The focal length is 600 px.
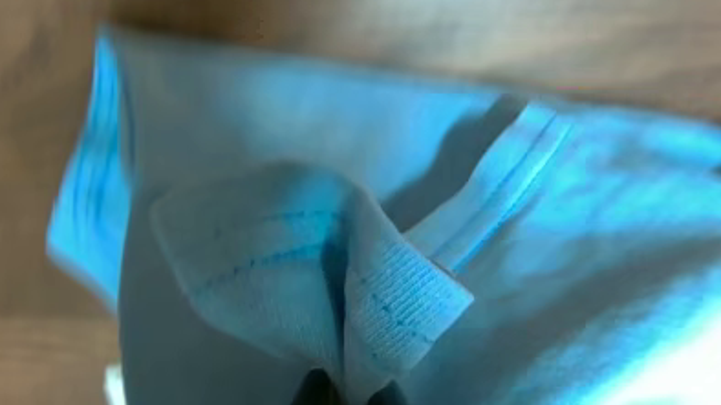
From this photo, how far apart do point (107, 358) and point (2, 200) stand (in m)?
0.08

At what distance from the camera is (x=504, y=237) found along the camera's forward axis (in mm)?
229

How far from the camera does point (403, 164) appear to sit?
0.22 meters

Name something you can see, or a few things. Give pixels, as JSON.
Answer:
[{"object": "bunched hem", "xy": [370, 299]}]

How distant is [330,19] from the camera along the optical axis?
21.3 cm

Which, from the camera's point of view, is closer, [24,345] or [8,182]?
[8,182]

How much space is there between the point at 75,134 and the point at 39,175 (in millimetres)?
23

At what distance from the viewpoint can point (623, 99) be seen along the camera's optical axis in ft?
0.75

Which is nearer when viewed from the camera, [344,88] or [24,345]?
[344,88]

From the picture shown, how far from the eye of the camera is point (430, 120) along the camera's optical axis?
0.730ft

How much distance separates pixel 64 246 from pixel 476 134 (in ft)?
0.55

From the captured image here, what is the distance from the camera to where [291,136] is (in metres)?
0.21

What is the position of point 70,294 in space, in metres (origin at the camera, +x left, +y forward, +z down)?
(0.122, 0.249, 0.039)

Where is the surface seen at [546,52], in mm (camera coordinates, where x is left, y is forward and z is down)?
(-69, 220, -56)

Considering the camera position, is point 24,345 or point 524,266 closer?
point 524,266

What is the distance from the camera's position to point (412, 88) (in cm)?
22.1

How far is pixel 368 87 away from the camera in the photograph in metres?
0.22

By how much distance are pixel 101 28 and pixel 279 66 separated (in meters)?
0.07
